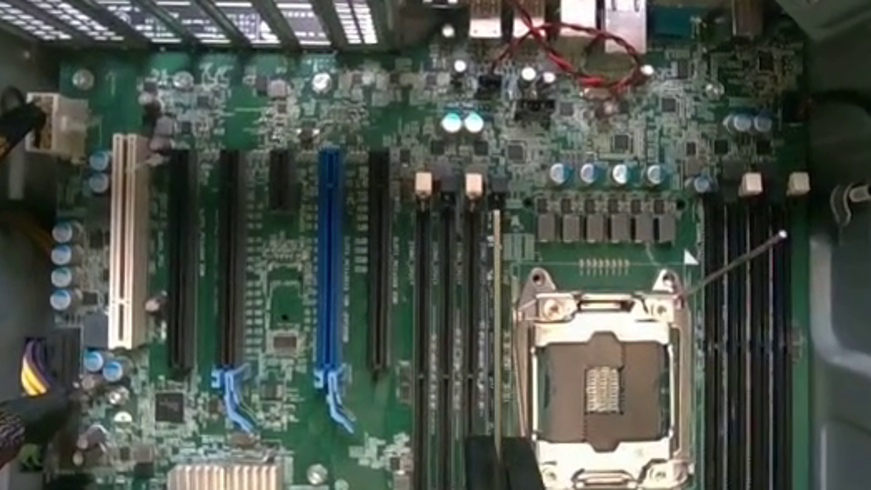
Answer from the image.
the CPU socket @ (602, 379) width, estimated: 3.0 inches
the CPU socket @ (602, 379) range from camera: 11.0 inches
